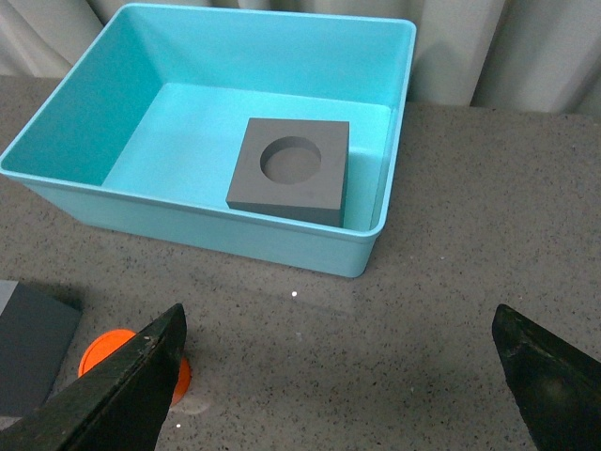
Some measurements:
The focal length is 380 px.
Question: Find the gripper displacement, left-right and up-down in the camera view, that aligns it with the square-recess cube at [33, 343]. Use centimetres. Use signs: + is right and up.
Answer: [-22.0, -15.5]

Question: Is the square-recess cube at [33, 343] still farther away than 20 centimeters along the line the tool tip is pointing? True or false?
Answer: False.

